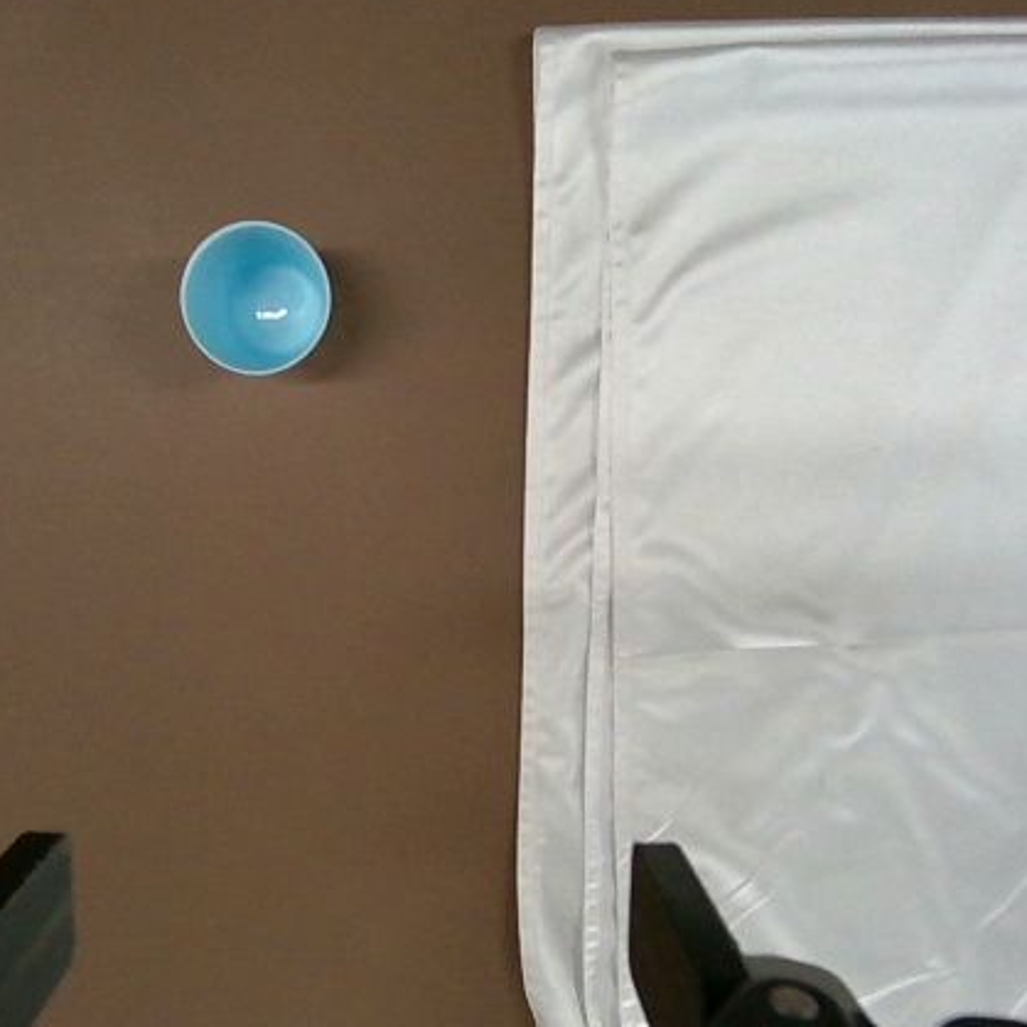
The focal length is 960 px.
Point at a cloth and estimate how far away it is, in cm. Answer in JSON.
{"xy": [861, 431], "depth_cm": 57.3}
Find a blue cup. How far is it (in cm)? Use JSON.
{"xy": [254, 283], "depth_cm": 56.0}
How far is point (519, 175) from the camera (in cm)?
55.3
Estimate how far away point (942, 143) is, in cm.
54.7
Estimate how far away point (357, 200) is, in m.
0.555
